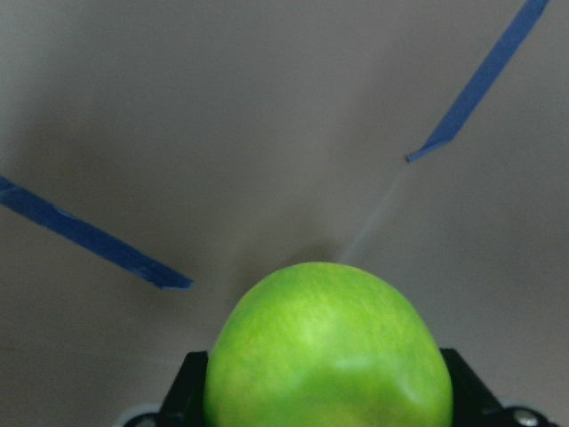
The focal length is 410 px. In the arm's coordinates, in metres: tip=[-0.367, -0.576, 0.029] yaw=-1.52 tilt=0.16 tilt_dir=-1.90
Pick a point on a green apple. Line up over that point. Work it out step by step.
Green apple: at (323, 346)
Spot straight below the gripper: (304, 327)
Error right in the image ≈ -0.007 m, ignoring height (the point only appears right of the landing spot because of the viewpoint)
Error up in the image ≈ 0.027 m, ignoring height (the point only appears below the landing spot because of the viewpoint)
Image right, in the arm's axes = (cos(yaw), sin(yaw)) = (cos(-1.52), sin(-1.52)) = (0.051, -0.999)
Image up, in the arm's axes = (-sin(yaw), cos(yaw)) = (0.999, 0.051)
Move = error right * image right + error up * image up = -0.007 * (0.051, -0.999) + 0.027 * (0.999, 0.051) = (0.027, 0.008) m
Goal = tip + move = (-0.367, -0.576) + (0.027, 0.008) = (-0.340, -0.568) m
Distance to move = sqrt(0.027^2 + 0.008^2) = 0.028 m
Lined up before the move (within 0.02 m)? 0.028 >= 0.02, so no
